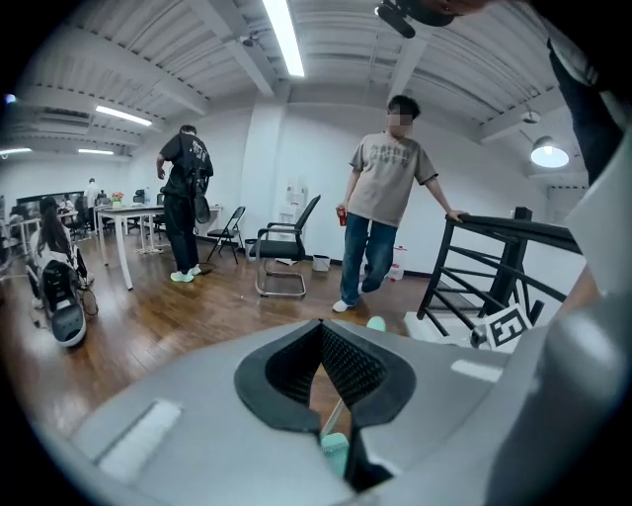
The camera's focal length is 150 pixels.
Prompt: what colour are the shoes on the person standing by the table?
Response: they're a pale, minty green.

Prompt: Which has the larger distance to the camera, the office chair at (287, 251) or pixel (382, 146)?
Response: The office chair at (287, 251)

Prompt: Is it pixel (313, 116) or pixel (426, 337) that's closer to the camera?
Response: Pixel (426, 337)

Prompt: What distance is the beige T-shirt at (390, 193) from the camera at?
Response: 0.92 m

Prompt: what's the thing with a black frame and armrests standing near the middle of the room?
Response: it's a chair.

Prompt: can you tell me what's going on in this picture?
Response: it's a fisheye view over a grey gripper of a bright office with a wooden floor, where one person walks by a black railing, another stands by a white table and others are further back.

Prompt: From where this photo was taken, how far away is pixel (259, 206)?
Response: 2.12 m

